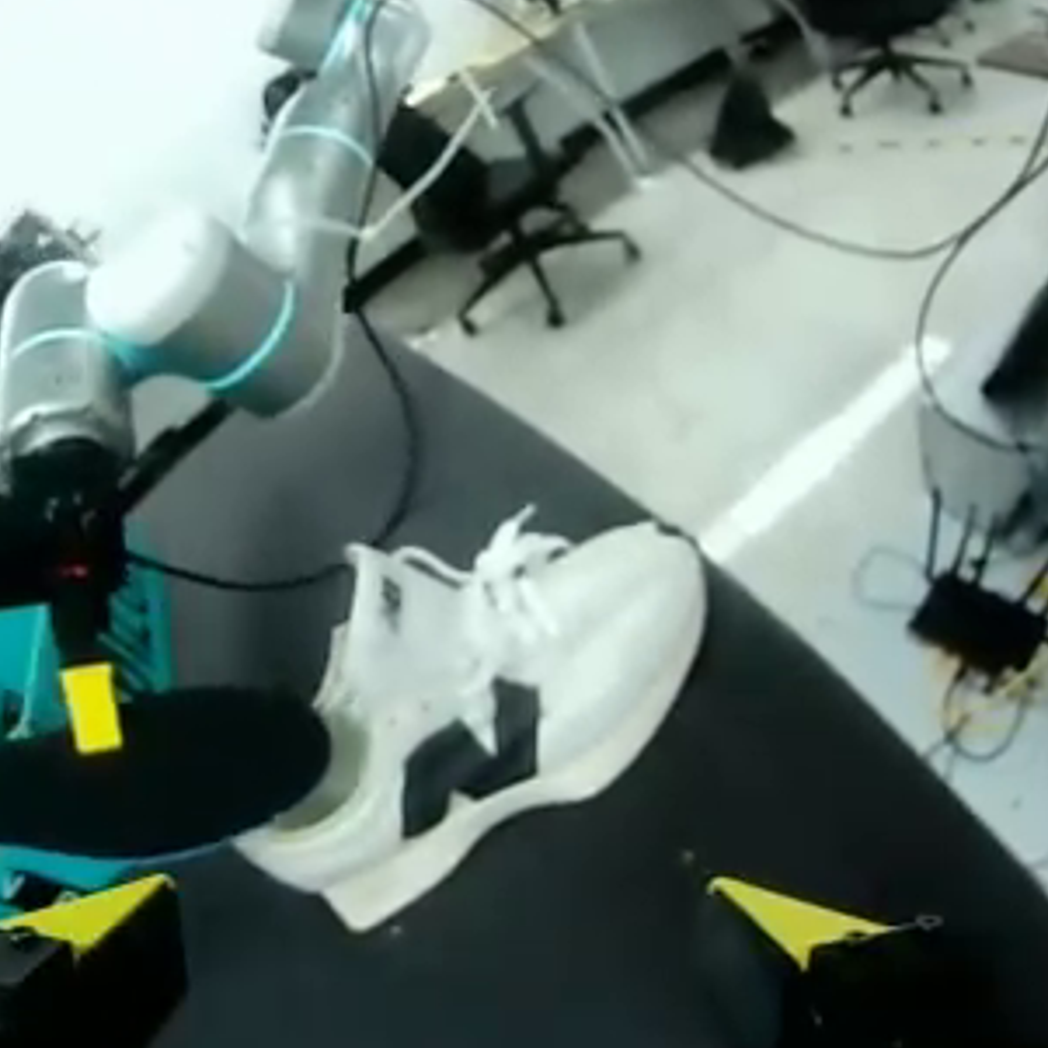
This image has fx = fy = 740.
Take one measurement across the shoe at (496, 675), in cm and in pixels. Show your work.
Actual span ≈ 21.9 cm
Endpoints: (406, 907), (550, 537)
Span in pixels = √((550 − 406)² + (907 − 537)²) = 397 px
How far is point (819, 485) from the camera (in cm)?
131.1
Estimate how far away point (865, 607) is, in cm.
102.1
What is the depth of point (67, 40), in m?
2.030
